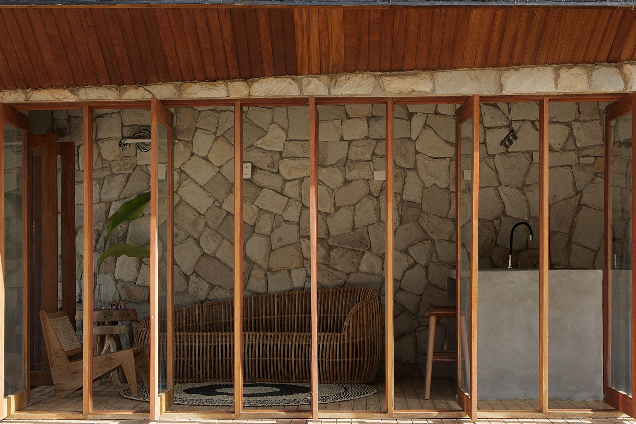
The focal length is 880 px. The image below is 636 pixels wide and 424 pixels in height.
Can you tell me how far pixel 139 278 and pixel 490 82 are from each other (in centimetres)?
459

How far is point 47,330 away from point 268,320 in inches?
102

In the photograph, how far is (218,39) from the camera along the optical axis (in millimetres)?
5774

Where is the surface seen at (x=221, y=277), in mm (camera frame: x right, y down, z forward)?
(-1007, 683, 9063)

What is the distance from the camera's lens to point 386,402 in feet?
20.8

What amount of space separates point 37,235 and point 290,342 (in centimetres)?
248

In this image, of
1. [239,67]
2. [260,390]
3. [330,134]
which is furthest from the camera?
[330,134]

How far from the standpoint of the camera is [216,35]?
5731mm

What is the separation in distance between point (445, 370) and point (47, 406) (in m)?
3.81

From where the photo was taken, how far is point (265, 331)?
27.6 feet

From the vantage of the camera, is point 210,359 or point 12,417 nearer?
point 12,417

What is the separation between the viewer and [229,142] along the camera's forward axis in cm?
918

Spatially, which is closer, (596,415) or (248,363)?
(596,415)

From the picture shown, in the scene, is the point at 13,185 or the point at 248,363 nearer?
the point at 13,185

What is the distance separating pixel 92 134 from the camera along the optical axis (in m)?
6.62

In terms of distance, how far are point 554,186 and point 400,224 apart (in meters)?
1.56

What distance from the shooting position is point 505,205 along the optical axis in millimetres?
8822

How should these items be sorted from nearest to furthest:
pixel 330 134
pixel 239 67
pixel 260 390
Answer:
pixel 239 67, pixel 260 390, pixel 330 134

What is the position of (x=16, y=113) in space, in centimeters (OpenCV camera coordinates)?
(-224, -73, 645)

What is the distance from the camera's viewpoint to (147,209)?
29.4 ft

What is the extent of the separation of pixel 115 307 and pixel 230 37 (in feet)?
11.7

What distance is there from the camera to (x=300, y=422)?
6.10 metres

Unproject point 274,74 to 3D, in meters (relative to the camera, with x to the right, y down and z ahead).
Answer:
(-0.30, -0.96, 6.15)
